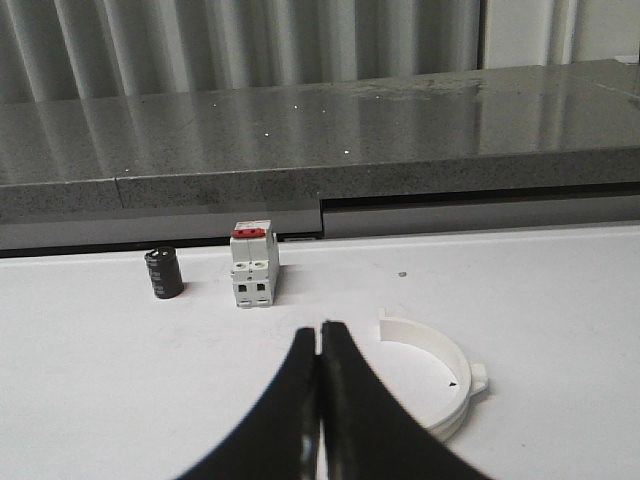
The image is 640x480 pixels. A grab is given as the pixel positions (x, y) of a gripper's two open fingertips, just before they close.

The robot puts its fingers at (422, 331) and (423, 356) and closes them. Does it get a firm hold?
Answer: Yes

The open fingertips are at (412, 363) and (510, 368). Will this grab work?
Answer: Yes

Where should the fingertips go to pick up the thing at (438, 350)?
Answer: [[431, 365], [470, 358]]

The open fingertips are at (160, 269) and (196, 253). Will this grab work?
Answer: No

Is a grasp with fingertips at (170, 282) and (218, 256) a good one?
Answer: No

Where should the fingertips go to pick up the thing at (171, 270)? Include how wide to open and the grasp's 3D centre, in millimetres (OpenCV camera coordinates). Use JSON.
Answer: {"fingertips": [[146, 287], [186, 269]], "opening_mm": 45, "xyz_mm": [-155, 52, 510]}

